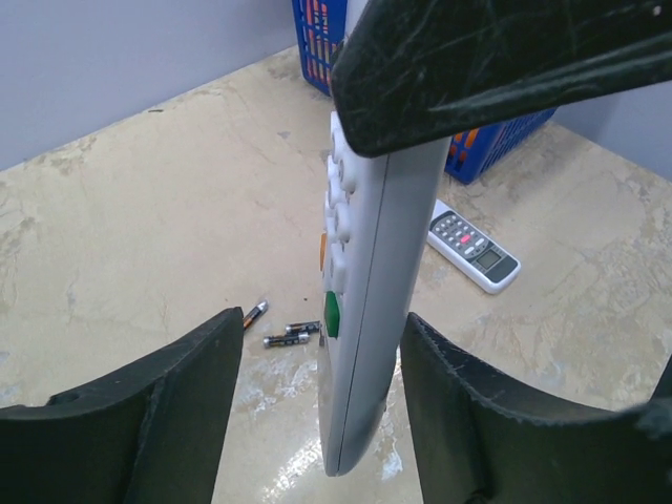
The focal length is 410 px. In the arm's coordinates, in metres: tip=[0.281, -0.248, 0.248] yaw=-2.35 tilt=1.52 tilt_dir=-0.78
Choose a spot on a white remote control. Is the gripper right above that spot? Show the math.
White remote control: pixel (379, 202)
Spot straight below the gripper: (322, 467)
Error right in the picture ≈ 0.012 m
Error up in the picture ≈ -0.021 m (measured in the arm's xy plane; from this camera angle, the point appears above the landing spot)
Picture right, in the arm's axes = (cos(yaw), sin(yaw)) = (cos(-2.35), sin(-2.35)) = (-0.703, -0.711)
Picture up, in the arm's axes = (-sin(yaw), cos(yaw)) = (0.711, -0.703)
Move = error right × picture right + error up × picture up = 0.012 × (-0.703, -0.711) + (-0.021) × (0.711, -0.703) = (-0.023, 0.006) m
Target = tip + move = (0.281, -0.248) + (-0.023, 0.006) = (0.258, -0.242) m
Distance to move = √((-0.023)² + 0.006²) = 0.024 m
Lined up (within 0.02 m)? 0.024 ≥ 0.02, so no
